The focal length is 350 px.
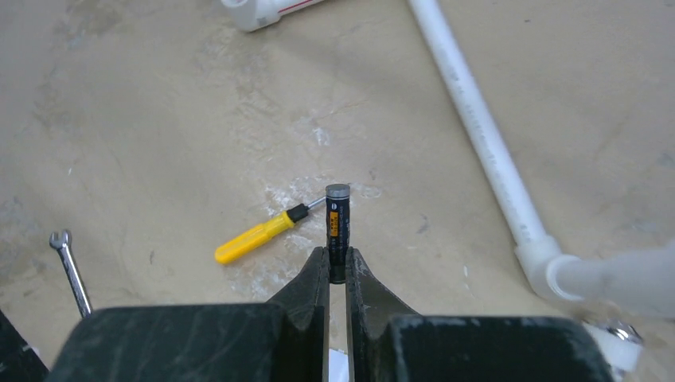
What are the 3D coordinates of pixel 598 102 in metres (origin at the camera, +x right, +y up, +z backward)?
(0.251, 0.092, -0.338)

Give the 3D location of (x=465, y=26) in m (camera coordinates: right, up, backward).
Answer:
(0.132, 0.184, -0.374)

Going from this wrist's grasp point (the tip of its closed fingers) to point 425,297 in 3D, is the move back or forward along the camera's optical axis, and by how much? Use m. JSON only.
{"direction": "forward", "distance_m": 0.162}

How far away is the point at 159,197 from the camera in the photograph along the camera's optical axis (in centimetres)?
36.2

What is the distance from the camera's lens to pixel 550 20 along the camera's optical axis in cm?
36.5

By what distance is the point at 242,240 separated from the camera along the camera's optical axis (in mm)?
323

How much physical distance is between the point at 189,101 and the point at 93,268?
20.2 centimetres

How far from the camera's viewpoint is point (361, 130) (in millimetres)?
356

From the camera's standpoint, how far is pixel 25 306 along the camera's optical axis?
0.348 meters

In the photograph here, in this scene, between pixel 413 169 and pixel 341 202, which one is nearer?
pixel 341 202

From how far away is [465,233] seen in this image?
12.60 inches

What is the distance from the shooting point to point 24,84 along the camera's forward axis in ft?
1.372

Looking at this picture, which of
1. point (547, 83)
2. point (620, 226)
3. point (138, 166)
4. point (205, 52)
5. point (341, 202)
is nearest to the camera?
point (341, 202)

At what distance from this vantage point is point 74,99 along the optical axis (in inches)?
15.94

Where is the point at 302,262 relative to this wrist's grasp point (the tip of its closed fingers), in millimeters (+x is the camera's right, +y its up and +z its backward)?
(-38, -37, -181)

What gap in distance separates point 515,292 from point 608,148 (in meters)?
0.166

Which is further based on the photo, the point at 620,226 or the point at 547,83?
the point at 547,83

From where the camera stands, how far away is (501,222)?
31.9 centimetres

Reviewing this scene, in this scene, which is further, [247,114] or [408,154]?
[247,114]

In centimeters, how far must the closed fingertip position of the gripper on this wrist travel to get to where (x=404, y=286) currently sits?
18.4

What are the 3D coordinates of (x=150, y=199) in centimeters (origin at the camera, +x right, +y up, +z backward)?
(-20.4, -0.4, -36.3)

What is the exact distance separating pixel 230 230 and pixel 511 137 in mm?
293

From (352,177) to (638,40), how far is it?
0.325 metres

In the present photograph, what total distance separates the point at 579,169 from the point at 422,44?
0.663 ft

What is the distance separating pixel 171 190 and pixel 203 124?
0.079 metres

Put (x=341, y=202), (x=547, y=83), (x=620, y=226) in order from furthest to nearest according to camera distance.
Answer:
(x=547, y=83) > (x=620, y=226) > (x=341, y=202)

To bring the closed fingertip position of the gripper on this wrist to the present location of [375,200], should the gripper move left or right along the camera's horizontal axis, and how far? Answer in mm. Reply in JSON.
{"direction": "right", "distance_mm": 32}
